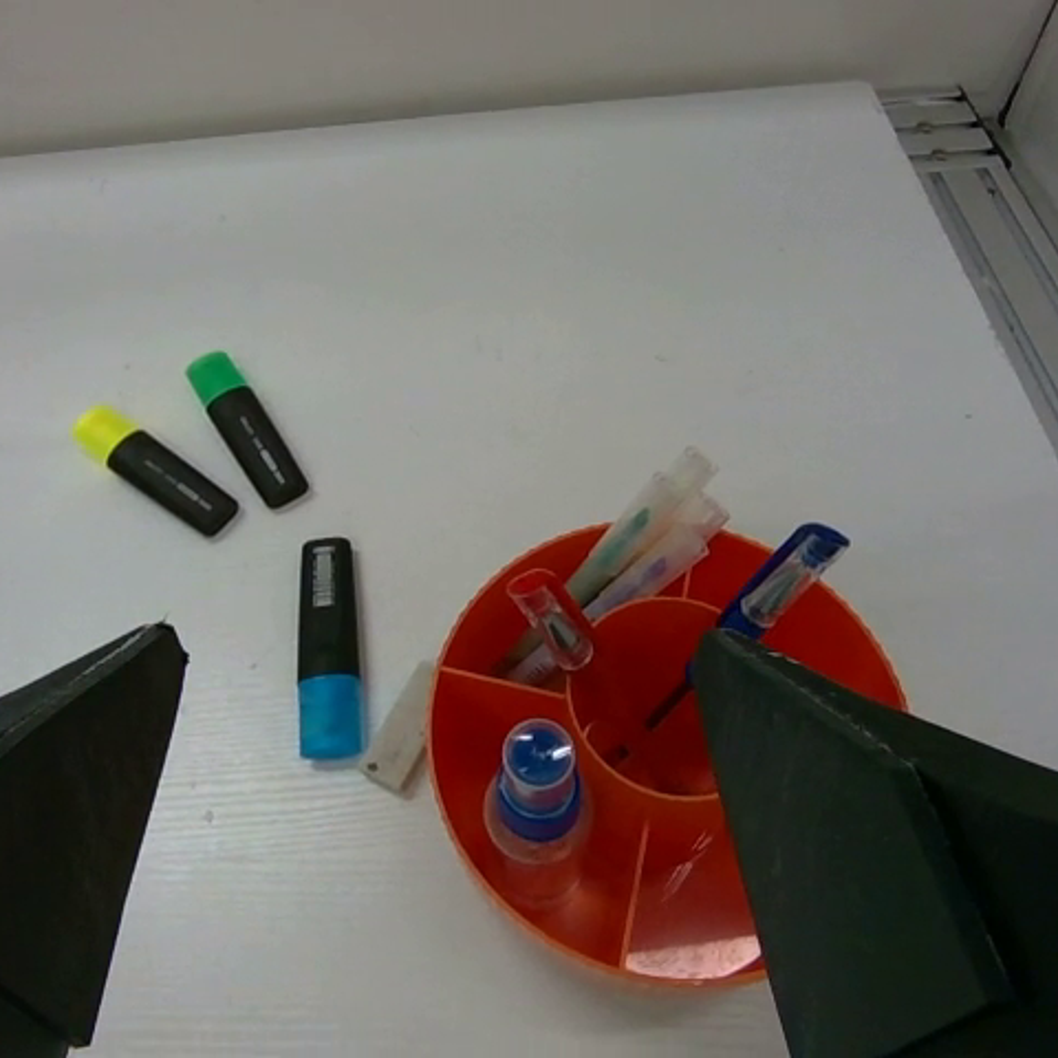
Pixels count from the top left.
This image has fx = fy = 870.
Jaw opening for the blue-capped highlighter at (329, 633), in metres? 0.026
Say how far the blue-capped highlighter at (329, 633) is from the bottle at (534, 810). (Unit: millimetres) 169
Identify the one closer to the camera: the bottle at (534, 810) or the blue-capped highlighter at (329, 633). bottle
